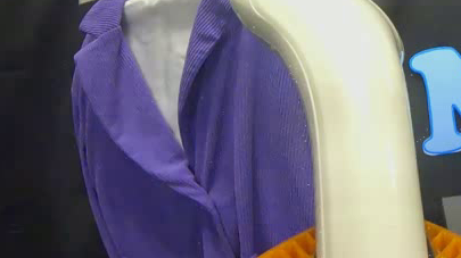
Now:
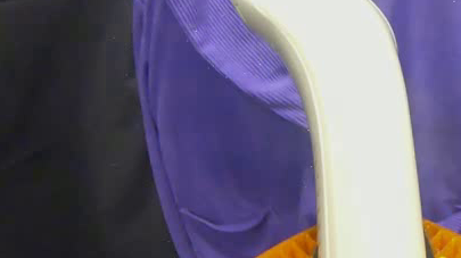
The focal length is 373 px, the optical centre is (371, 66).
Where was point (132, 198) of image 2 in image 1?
[95, 253]
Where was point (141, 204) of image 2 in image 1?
out of view
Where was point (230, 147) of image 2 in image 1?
[148, 212]
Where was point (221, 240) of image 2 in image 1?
out of view
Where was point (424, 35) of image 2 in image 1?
[274, 129]
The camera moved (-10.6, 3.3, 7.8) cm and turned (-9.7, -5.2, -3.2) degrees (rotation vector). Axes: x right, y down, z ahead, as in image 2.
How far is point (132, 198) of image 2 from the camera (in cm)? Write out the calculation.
In image 1: (95, 253)
Lens distortion: too large to triangulate
Depth ≈ 73.4 cm
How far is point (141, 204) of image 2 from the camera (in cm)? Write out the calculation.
In image 1: out of view, so can't triangulate
Depth ≈ 74.8 cm
